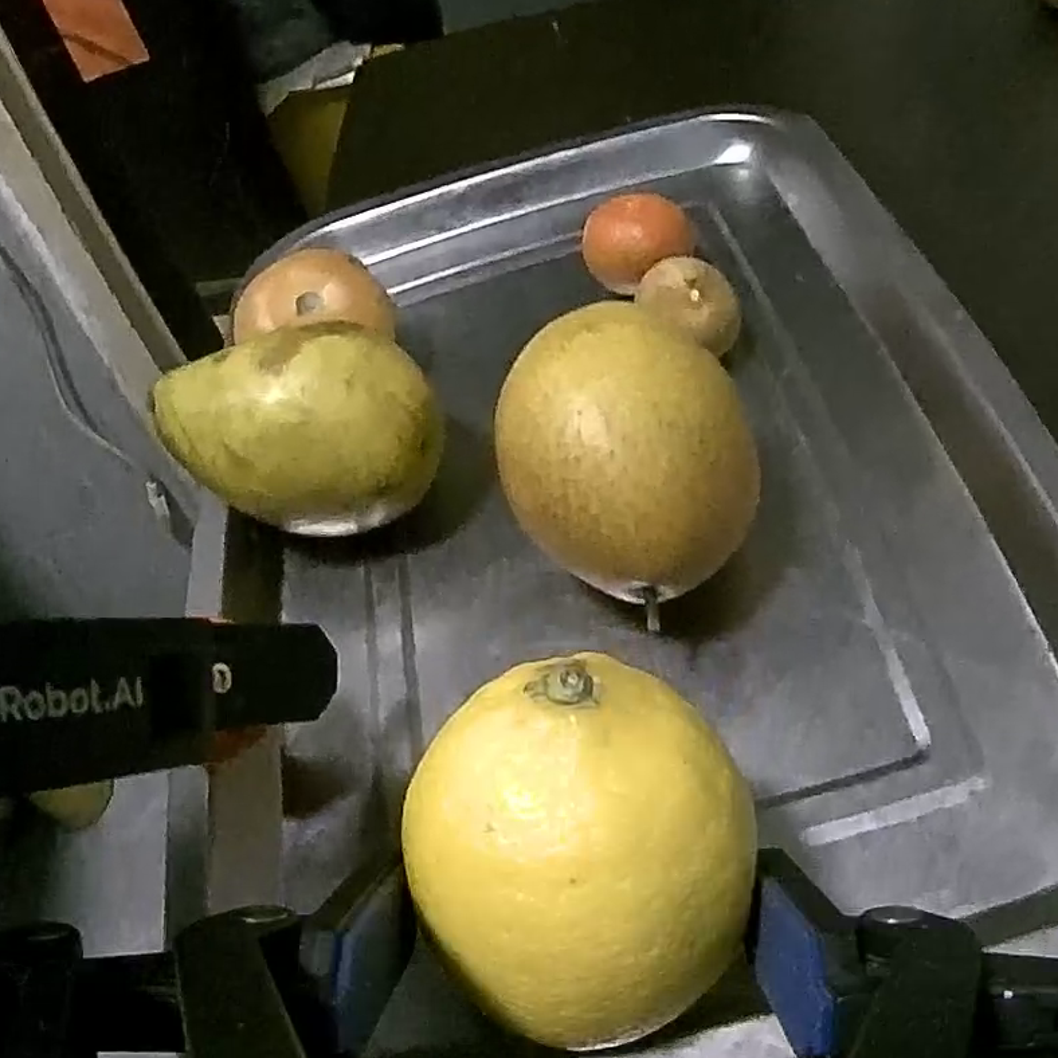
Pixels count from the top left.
- When a scanner sweeps this picture from top to bottom, does it reach the pear earlier than the lemon?
- Yes
- If this photo were turned upside down, which would then appear higher in it: the lemon or the pear?
- The lemon
